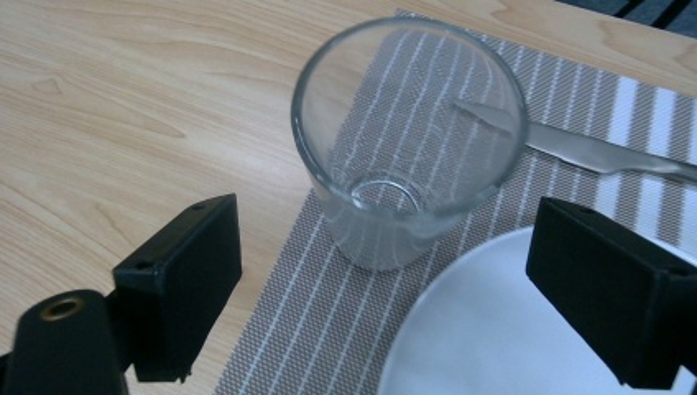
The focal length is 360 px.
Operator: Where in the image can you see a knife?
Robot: (592,148)
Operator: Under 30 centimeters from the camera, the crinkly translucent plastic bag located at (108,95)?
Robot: Crinkly translucent plastic bag not found
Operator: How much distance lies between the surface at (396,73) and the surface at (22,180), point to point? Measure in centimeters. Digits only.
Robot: 23
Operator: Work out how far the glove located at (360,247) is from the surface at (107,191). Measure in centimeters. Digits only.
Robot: Not in the image
